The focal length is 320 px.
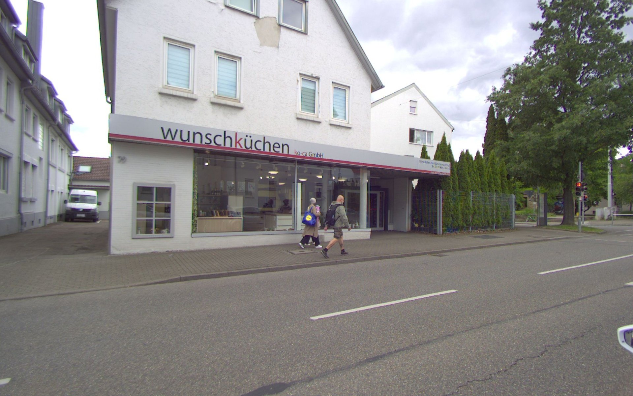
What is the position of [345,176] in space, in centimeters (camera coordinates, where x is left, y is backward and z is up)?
(-165, -2053, 143)

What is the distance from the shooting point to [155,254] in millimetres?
8770

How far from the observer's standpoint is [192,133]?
9253 mm

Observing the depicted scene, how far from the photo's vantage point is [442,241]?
42.1ft

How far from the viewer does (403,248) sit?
424 inches

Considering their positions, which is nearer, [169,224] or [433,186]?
[169,224]

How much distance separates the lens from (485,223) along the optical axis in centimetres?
1843

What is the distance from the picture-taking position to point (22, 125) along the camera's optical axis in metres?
15.9

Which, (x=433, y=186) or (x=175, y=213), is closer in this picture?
(x=175, y=213)

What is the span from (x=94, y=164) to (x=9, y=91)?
22770 millimetres

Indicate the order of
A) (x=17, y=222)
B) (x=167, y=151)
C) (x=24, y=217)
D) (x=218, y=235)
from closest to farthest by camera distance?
(x=167, y=151), (x=218, y=235), (x=17, y=222), (x=24, y=217)

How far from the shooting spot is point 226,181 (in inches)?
608

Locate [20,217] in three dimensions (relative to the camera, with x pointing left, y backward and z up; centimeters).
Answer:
(1391, -1516, -76)

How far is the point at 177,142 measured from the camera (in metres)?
9.13

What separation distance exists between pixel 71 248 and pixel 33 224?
12.1 metres

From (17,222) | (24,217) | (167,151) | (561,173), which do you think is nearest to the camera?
(167,151)

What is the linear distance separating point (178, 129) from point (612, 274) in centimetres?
1108

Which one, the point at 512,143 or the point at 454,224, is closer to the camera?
the point at 454,224

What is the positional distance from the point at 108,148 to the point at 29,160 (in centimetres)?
1179

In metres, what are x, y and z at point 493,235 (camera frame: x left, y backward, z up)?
(-8.15, -15.13, -1.55)

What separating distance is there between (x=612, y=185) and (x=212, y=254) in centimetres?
4946

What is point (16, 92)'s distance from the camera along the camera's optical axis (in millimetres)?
14217

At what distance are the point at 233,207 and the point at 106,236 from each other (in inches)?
199
